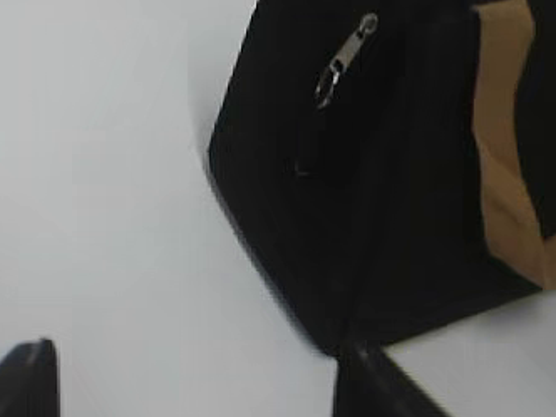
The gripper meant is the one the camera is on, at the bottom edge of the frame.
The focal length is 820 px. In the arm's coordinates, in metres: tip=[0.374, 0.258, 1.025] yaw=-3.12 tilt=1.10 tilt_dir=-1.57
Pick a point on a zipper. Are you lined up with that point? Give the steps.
Zipper: pixel (345, 59)
Where the gripper would land if lowered straight down: below the image
Gap right in the image ≈ 0.066 m
Gap up in the image ≈ 0.206 m
Image right, in the arm's axes = (cos(yaw), sin(yaw)) = (cos(-3.12), sin(-3.12)) = (-1.000, -0.022)
Image up, in the arm's axes = (-sin(yaw), cos(yaw)) = (0.022, -1.000)
Move = gap right × image right + gap up × image up = 0.066 × (-1.000, -0.022) + 0.206 × (0.022, -1.000) = (-0.061, -0.207) m
Target = tip + move = (0.374, 0.258) + (-0.061, -0.207) = (0.313, 0.051) m
Distance to move = √((-0.061)² + (-0.207)²) = 0.216 m
Lined up (within 0.02 m)? 0.216 ≥ 0.02, so no
